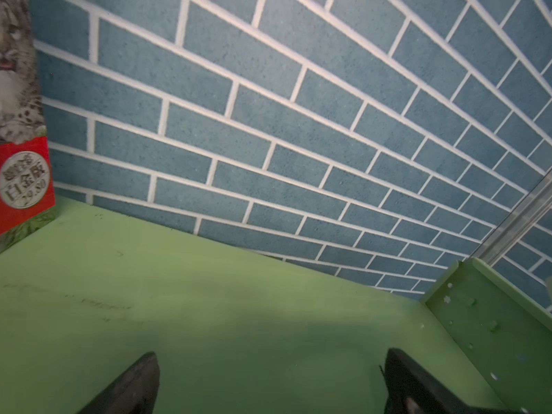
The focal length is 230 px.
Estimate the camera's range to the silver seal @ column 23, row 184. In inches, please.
6.0 in
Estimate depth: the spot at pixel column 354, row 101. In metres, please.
0.306 m
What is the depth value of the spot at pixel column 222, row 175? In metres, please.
0.304 m
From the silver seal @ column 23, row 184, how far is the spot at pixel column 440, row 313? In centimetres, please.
43.5 cm
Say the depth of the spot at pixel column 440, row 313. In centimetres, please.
29.7 cm
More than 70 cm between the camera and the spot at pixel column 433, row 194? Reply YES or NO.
NO
